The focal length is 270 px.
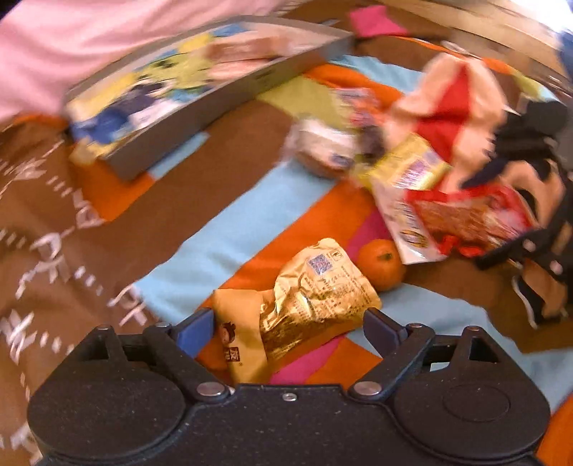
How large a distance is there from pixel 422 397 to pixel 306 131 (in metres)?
0.197

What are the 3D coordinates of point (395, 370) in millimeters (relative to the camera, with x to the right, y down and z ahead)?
(29, 34, 65)

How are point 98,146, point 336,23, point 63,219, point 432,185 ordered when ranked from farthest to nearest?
point 336,23, point 432,185, point 98,146, point 63,219

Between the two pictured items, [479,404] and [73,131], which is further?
[73,131]

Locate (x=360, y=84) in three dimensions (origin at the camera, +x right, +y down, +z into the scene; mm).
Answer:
(82, -188, 262)

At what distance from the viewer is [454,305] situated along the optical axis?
14.8 centimetres

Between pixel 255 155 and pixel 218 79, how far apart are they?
112mm

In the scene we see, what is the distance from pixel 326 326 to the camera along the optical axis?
5.82 inches

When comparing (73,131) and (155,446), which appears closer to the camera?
(155,446)

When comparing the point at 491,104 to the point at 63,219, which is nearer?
the point at 63,219

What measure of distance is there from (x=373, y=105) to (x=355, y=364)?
25.4 centimetres

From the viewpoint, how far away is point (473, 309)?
0.466 ft

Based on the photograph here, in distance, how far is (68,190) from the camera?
0.513ft

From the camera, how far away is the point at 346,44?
0.284 m

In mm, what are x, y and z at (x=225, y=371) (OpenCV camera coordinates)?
(-36, 71, 138)

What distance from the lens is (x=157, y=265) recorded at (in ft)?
0.555

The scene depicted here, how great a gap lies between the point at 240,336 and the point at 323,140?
0.159m

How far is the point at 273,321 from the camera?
0.139 metres

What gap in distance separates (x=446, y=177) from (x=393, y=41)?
243 mm

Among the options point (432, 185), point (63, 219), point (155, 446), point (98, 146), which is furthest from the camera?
point (432, 185)

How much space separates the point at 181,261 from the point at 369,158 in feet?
0.611

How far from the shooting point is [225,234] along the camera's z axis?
0.179 meters

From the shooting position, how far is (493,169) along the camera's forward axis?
0.171 m
